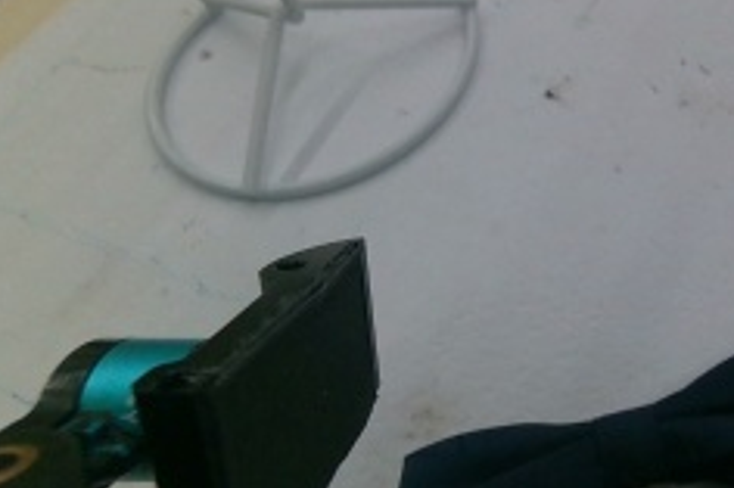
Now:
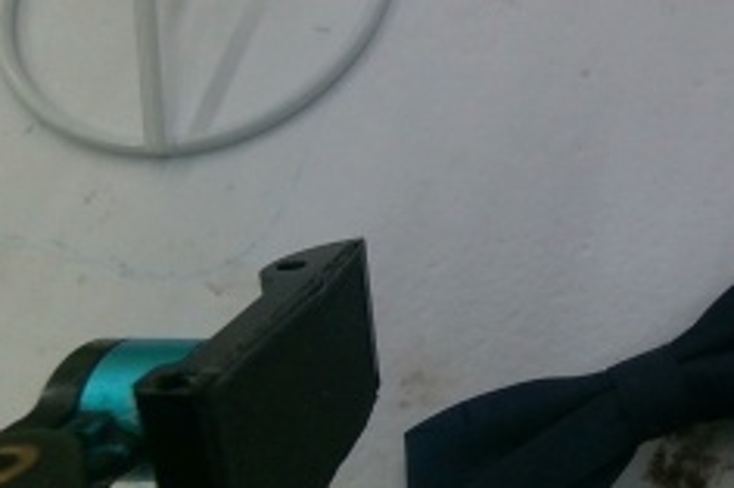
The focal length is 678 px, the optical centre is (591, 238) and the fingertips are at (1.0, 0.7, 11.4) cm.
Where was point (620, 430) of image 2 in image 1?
[594, 472]
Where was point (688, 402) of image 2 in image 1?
[662, 455]
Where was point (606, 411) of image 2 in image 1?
[583, 453]
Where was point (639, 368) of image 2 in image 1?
[621, 421]
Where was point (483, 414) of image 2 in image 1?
[476, 446]
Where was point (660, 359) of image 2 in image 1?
[642, 416]
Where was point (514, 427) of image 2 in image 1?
[500, 458]
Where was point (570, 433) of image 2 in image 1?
[547, 467]
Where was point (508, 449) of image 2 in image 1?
[491, 476]
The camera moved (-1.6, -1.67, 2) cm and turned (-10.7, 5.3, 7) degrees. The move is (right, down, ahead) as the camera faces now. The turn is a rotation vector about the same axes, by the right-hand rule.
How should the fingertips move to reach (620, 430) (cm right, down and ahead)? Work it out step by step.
Match in image 1: (594, 472)
Lens distortion: small
Without the rotation = (594, 472) rotated by (10.7, -5.3, -7) degrees = (552, 340)
Shift in y = 340 − 430 = -90 px
Pixels from centre = 340 − 238 = 102 px
Depth = (focal length × move down − pixels from centre × move ahead) / shift = (678 × (-1.67) − 102 × 2) / (-90) = (-1132.26 − 204) / (-90) = -1336.26 / (-90) = 14.8 cm
Right of the camera = (x − centre x) × depth / focal length = (620 − 591) × 14.8 / 678 = 0.6 cm
Down from the camera = (y − centre y) × depth / focal length = (430 − 238) × 14.8 / 678 = 4.2 cm
From the fingertips = (right, down, depth) − fingertips = (0.6, 4.2, 14.8) − (1.0, 0.7, 11.4) = (-0.4, 3.5, 3.4) cm
Would the fingertips close on that exact spot? no
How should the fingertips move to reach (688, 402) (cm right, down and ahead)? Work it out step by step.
Match in image 1: (662, 455)
Lens distortion: small
Without the rotation = (662, 455) rotated by (10.7, -5.3, -7) degrees = (615, 315)
Shift in y = 315 − 402 = -87 px
Pixels from centre = 315 − 238 = 77 px
Depth = (focal length × move down − pixels from centre × move ahead) / shift = (678 × (-1.67) − 77 × 2) / (-87) = (-1132.26 − 154) / (-87) = -1286.26 / (-87) = 14.8 cm
Right of the camera = (x − centre x) × depth / focal length = (688 − 591) × 14.8 / 678 = 2.1 cm
Down from the camera = (y − centre y) × depth / focal length = (402 − 238) × 14.8 / 678 = 3.6 cm
From the fingertips = (right, down, depth) − fingertips = (2.1, 3.6, 14.8) − (1.0, 0.7, 11.4) = (1.1, 2.9, 3.4) cm
Would the fingertips close on that exact spot? no
